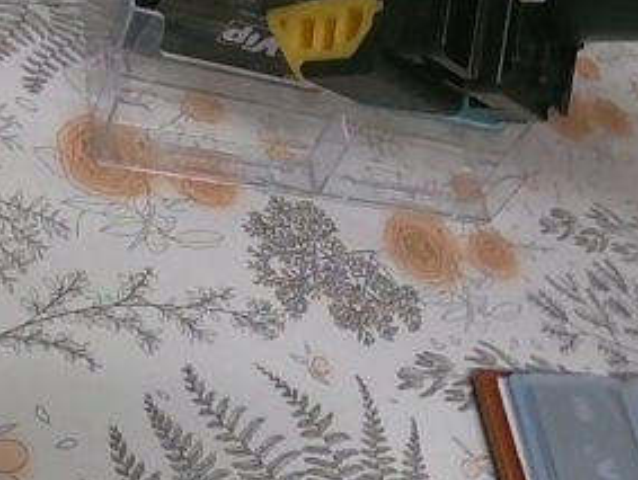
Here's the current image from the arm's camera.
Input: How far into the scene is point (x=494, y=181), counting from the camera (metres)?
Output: 0.452 m
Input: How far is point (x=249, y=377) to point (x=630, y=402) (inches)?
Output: 7.2 in
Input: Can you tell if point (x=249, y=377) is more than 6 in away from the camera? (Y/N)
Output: Y
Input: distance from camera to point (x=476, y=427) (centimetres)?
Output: 36.1 cm
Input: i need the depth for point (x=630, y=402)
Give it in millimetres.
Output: 397 mm
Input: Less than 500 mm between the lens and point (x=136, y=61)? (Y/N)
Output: Y
